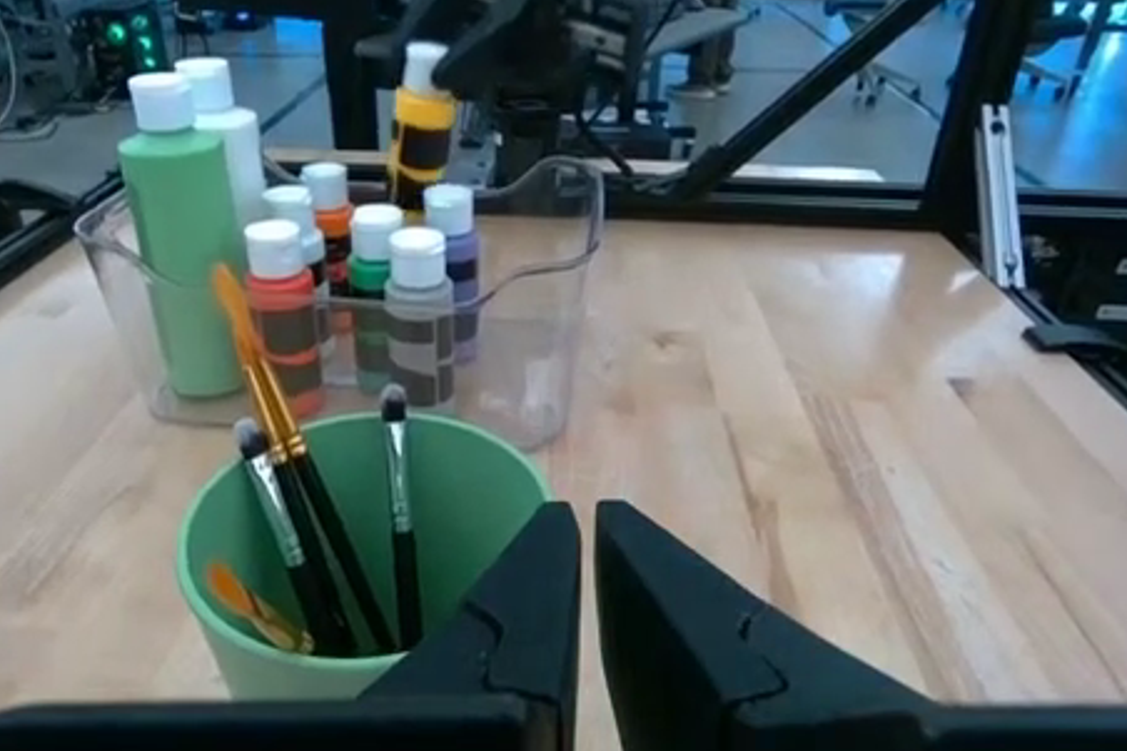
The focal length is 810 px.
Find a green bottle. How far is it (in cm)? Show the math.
Location: (173, 155)
Edge pixels: (156, 74), (217, 395)
Size in the image = √((217 − 156)² + (395 − 74)²) = 327 px
Actual size ≈ 16.2 cm
Distance = focal length × actual size ÷ size in the image = 810 × 16.2 ÷ 327 = 40.1 cm
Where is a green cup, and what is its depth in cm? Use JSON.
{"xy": [477, 490], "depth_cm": 21.8}
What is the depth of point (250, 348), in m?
0.208
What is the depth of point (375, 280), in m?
0.421
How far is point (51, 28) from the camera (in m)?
4.141
